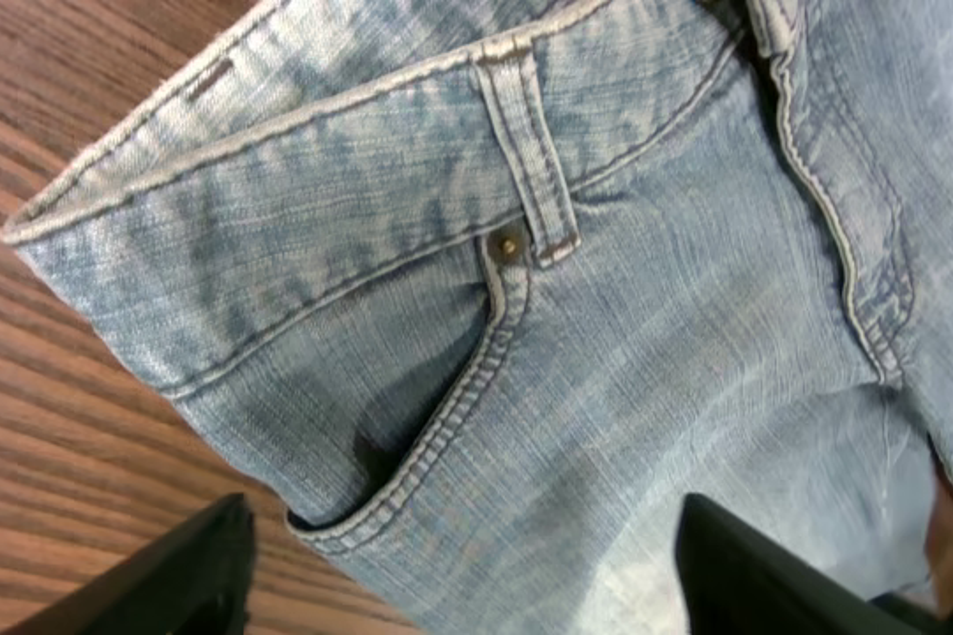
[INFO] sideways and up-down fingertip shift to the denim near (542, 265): right by 0.020 m, up by 0.017 m
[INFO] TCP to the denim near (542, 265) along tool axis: 0.075 m
